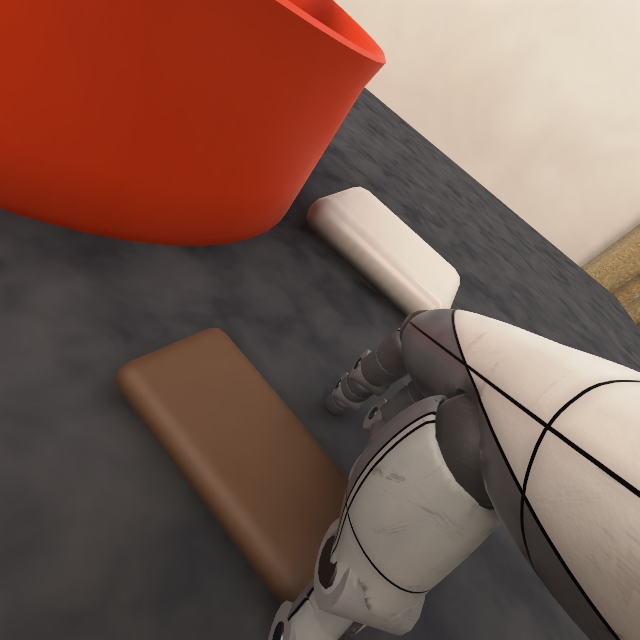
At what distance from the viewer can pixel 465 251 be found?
1.945 feet

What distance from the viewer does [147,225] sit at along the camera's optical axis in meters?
0.22

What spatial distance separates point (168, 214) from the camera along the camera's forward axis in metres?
0.22

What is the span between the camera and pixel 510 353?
0.267 feet

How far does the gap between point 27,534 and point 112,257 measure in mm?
135

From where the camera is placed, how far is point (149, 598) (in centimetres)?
12.5

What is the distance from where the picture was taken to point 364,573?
89 millimetres

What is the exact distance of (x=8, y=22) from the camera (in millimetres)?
137

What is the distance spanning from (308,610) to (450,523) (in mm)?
59

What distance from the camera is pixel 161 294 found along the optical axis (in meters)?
0.21

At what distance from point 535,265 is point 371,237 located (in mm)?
653

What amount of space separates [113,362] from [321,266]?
19.0 cm

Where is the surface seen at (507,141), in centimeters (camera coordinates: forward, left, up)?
(129.6, -64.3, 61.2)

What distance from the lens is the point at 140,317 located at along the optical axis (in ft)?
0.63

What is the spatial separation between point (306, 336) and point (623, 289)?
1.53m

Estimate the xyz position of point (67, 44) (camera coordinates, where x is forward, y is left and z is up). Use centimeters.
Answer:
(14.4, 9.6, 10.5)

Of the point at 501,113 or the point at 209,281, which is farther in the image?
the point at 501,113

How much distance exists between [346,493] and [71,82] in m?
0.19

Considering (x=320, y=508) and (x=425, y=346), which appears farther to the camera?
(x=320, y=508)

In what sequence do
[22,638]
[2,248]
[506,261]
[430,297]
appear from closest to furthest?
[22,638], [2,248], [430,297], [506,261]

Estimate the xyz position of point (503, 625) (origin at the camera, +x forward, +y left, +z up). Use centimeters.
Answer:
(19.5, -9.5, -15.8)

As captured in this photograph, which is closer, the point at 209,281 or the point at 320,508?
the point at 320,508

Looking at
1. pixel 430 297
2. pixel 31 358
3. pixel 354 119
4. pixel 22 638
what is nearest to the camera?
pixel 22 638
